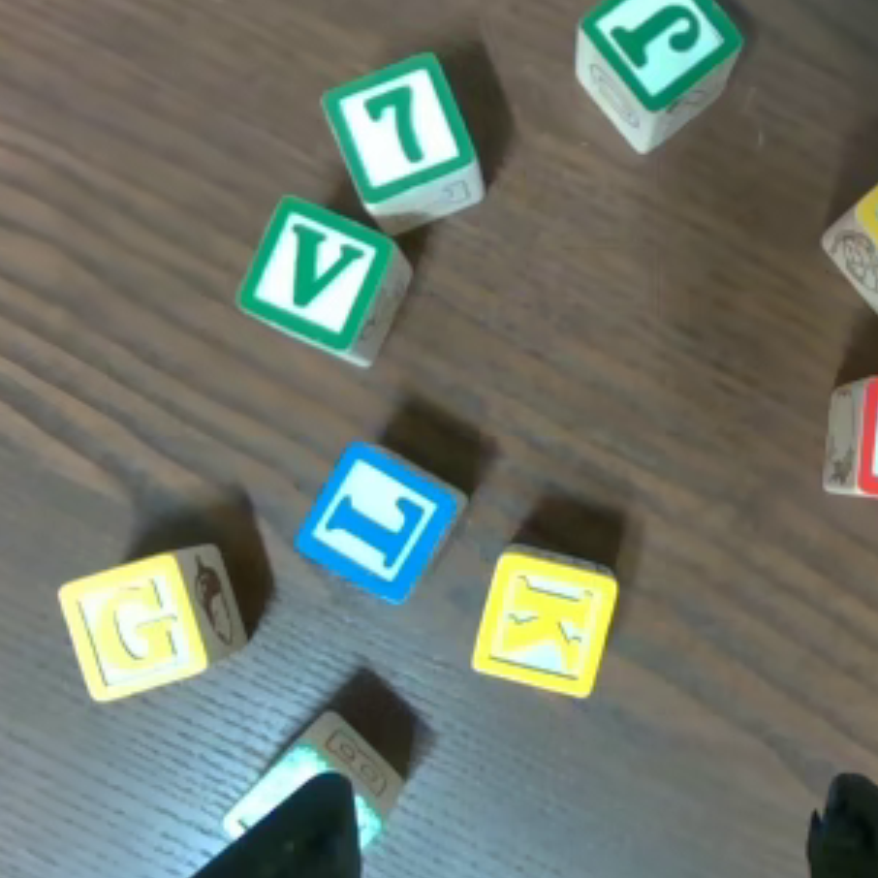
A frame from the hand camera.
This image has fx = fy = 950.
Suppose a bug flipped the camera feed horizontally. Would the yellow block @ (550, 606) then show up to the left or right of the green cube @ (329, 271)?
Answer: left
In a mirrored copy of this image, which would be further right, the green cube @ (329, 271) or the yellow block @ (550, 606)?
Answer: the green cube
